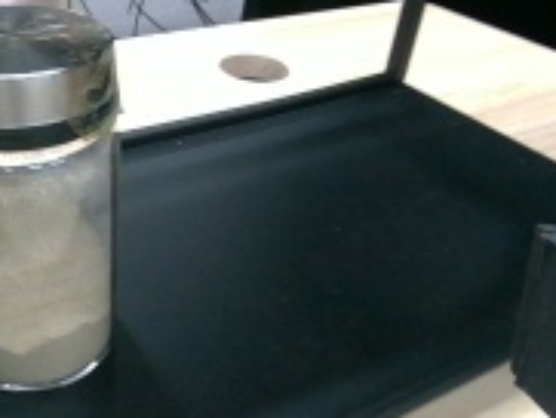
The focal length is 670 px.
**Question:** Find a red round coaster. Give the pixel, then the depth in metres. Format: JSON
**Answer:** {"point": null, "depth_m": null}

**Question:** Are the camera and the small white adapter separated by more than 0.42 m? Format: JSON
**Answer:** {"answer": null}

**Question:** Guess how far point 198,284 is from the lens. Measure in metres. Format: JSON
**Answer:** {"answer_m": 0.261}

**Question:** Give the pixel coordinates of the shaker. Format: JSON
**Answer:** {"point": [16, 216]}

